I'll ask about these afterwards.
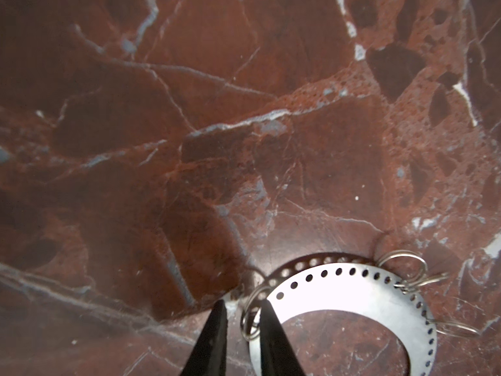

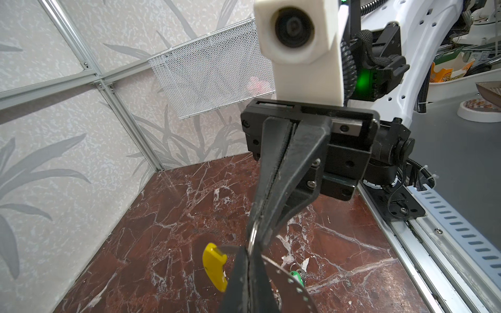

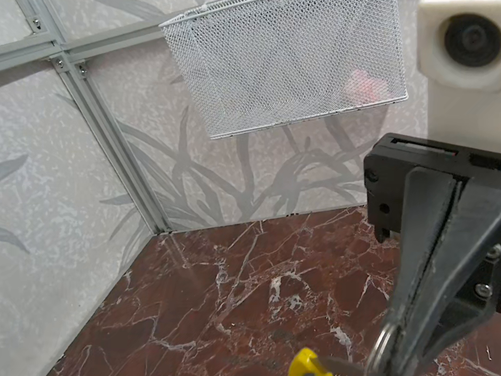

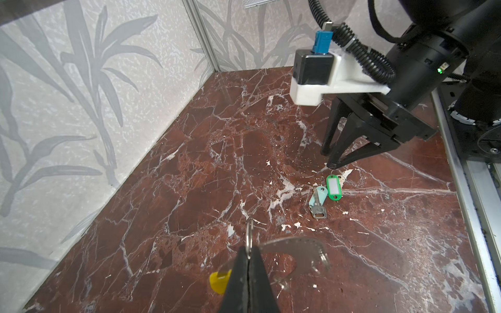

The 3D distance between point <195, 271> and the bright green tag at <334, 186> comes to 0.286 metres.
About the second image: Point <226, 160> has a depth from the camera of 0.675 metres.
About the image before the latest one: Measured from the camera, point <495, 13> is 0.083 metres away.
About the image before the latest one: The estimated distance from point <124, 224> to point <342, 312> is 0.538 metres.
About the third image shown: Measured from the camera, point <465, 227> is 0.115 metres away.
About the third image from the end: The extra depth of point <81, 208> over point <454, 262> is 0.248 metres.
